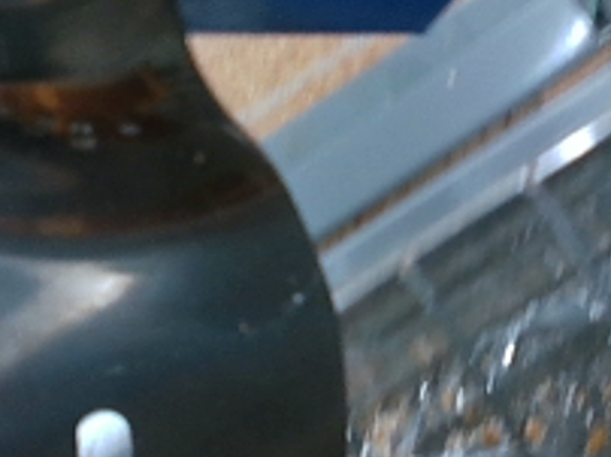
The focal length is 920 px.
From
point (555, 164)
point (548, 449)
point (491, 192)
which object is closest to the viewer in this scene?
point (555, 164)

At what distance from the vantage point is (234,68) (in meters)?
0.24

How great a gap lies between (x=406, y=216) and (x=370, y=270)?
0.01 meters

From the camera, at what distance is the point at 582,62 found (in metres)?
0.17

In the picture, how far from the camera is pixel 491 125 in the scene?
17.0 cm

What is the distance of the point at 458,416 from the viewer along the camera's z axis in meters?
0.18

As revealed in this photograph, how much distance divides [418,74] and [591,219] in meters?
0.04

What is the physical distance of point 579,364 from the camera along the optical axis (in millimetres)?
179

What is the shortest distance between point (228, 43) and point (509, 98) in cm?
9.6

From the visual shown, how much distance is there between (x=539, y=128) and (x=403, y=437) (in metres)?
0.07

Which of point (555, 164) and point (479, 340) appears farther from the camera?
point (479, 340)

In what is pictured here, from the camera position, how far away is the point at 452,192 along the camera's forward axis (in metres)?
0.16

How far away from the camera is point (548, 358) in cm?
17.9

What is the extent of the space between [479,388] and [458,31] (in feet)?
0.23

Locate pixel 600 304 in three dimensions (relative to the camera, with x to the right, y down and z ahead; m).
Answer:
(0.057, 0.015, 0.178)

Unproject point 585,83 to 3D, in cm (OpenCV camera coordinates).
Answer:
(4.9, -2.6, 16.3)

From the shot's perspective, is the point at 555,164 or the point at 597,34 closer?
the point at 555,164

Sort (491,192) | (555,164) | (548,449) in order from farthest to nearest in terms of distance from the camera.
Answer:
1. (548,449)
2. (491,192)
3. (555,164)

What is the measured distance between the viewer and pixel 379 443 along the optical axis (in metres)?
0.18

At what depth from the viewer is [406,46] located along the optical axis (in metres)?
0.18

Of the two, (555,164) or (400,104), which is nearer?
(555,164)

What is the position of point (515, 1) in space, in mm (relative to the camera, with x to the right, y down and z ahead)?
(40, -43, 175)
